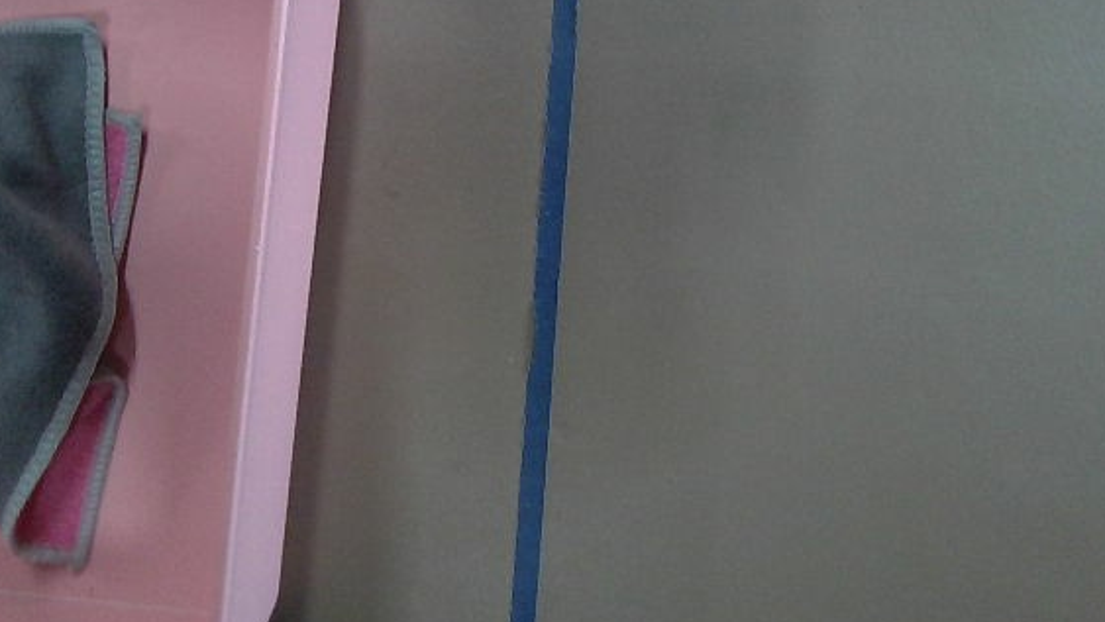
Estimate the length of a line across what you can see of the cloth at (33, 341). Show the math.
Real size ~ 21.1 cm
Edge pixels: (33, 20), (33, 562)
Size in pixels = 562 - 20 = 542 px
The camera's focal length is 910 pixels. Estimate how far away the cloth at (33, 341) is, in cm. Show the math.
Distance from the camera = focal length * real size / size in pixels = 910 * 21.1 / 542 = 35.4 cm
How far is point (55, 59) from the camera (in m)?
0.348
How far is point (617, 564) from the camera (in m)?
0.365
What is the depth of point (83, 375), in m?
0.331
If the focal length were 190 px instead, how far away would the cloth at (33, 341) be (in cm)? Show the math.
Distance from the camera = focal length * real size / size in pixels = 190 * 21.1 / 542 = 7.4 cm
